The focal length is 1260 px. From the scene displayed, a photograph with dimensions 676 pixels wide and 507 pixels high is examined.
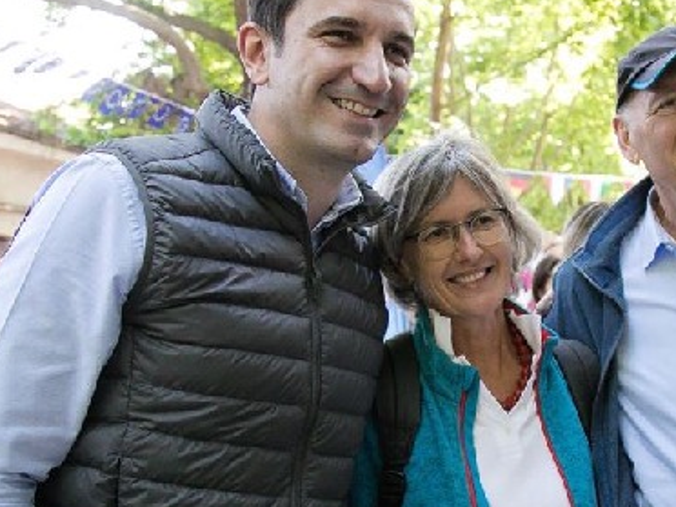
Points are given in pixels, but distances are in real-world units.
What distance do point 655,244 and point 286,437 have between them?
1126 millimetres

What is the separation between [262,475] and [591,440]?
88 cm

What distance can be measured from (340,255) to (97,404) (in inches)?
22.7

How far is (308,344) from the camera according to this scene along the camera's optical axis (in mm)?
2270

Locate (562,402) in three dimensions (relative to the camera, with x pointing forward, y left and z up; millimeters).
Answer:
(2686, -485, -323)

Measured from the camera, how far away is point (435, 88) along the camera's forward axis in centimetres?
1664

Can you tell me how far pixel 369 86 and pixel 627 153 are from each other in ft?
3.22

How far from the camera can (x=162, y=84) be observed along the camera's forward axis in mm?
15212

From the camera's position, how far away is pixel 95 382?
2102 millimetres

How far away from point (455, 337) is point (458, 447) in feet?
0.97

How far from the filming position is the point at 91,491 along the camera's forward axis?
212cm

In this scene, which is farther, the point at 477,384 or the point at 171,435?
the point at 477,384

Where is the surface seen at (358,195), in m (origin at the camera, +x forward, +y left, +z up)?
(2.49, -0.04, 0.11)

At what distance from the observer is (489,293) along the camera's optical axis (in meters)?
2.68

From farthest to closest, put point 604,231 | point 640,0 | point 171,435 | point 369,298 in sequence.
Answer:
point 640,0
point 604,231
point 369,298
point 171,435

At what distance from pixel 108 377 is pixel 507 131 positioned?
25.8 m

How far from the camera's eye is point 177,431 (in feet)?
6.96

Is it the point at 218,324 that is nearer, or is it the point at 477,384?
the point at 218,324

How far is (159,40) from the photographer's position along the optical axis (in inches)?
580

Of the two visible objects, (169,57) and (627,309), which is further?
(169,57)

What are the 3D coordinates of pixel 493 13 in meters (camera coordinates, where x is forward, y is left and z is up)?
(21.61, -2.69, 4.16)

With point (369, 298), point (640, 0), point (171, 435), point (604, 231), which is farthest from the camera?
point (640, 0)

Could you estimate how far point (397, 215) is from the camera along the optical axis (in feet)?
8.82
